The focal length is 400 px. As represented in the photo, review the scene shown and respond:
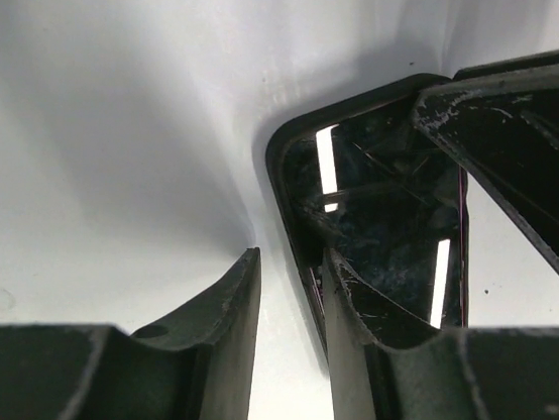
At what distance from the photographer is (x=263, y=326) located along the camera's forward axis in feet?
0.564

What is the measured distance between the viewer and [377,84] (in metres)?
0.138

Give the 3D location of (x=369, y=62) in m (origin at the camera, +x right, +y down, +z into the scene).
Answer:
(0.031, -0.050, 0.133)

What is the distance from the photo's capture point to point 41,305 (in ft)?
0.438

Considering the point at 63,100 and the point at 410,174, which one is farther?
the point at 410,174

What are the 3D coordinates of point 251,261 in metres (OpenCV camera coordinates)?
(-0.009, 0.017, 0.127)

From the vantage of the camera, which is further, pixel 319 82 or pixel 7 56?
pixel 319 82

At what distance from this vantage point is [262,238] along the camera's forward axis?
151 millimetres

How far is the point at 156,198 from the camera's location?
0.130 meters

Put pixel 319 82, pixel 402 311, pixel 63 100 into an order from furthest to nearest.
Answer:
pixel 319 82
pixel 63 100
pixel 402 311

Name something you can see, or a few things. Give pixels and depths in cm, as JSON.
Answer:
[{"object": "phone", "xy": [394, 218], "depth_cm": 15.7}]

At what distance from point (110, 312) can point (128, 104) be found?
75 millimetres

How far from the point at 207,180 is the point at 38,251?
57mm

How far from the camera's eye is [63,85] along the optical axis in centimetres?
10.7

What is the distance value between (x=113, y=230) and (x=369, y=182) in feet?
0.298

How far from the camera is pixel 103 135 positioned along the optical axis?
11.7 cm

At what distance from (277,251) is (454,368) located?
12.4cm

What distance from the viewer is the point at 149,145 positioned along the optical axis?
0.401 ft
